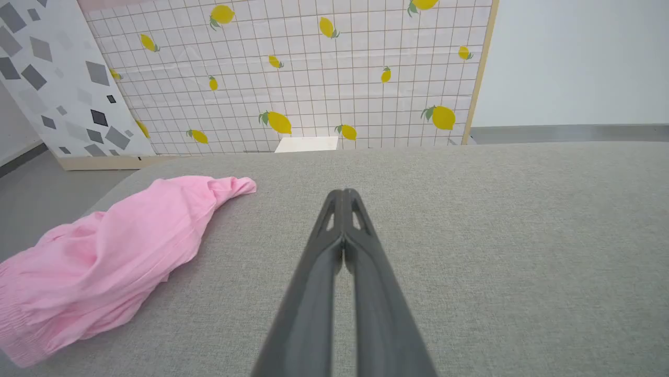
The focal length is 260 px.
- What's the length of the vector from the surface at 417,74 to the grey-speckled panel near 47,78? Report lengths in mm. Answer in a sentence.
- The estimated distance from the grey-speckled panel near 47,78 to the surface at 417,74 is 1232mm.
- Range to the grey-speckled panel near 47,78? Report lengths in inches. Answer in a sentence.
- In this image, the depth of the grey-speckled panel near 47,78 is roughly 32.7in.
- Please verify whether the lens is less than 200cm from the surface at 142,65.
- Yes.
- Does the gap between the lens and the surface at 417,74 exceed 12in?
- Yes.
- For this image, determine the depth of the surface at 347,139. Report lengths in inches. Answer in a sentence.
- The surface at 347,139 sits 35.0in from the camera.
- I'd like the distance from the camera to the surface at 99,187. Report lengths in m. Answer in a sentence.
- The camera sees the surface at 99,187 at a depth of 0.981m.
